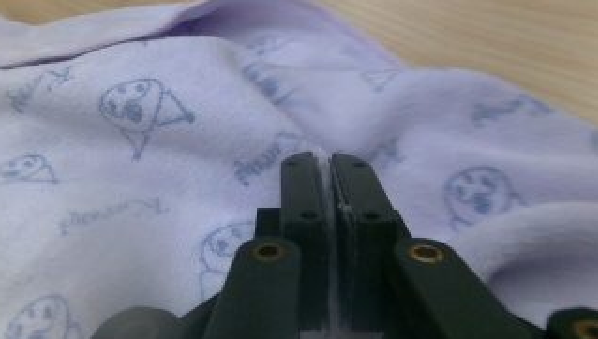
> Work out whether the spot at [270, 278] or the spot at [484, 162] is the more distant one. Tell me briefly.
The spot at [484, 162], by depth.
> Work out whether the spot at [42, 231] or the spot at [122, 66] is the more distant one. Tell me briefly.
The spot at [122, 66], by depth.
> Work out whether the spot at [119, 296] or the spot at [441, 272] is the more distant one. Tell me briefly.
The spot at [119, 296], by depth.
